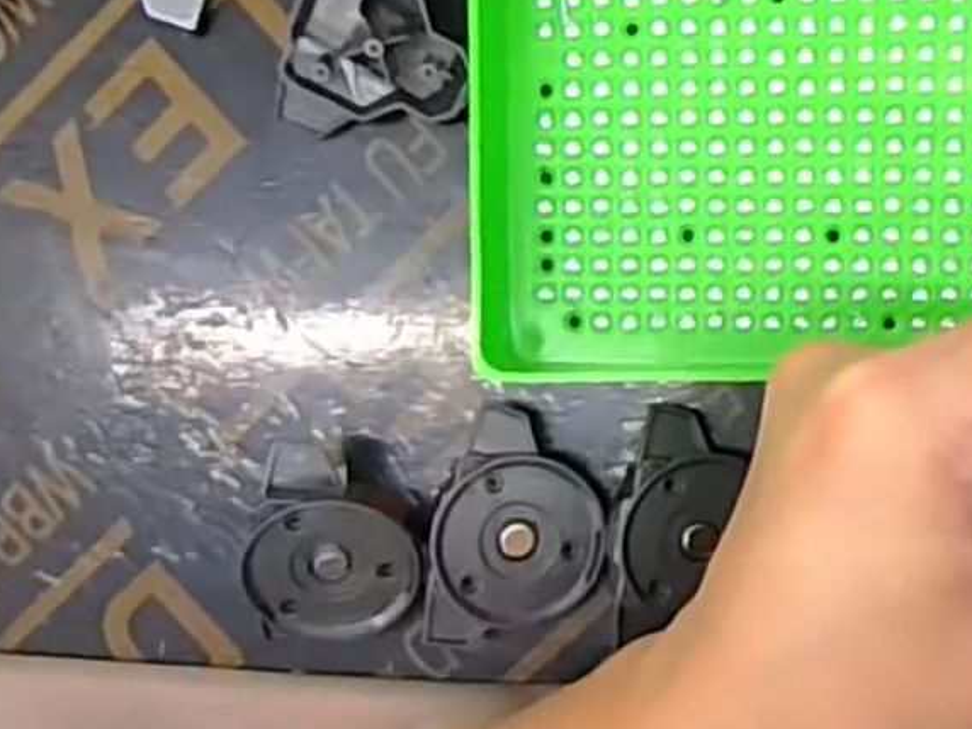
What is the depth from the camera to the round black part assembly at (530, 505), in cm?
30.5
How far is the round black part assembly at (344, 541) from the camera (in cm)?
30.5
